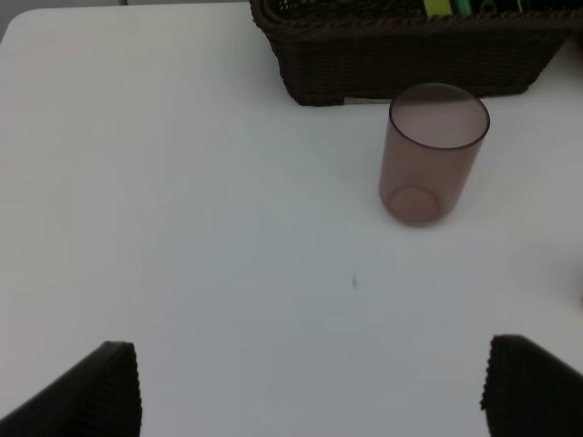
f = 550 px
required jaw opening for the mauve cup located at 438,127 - 64 mm
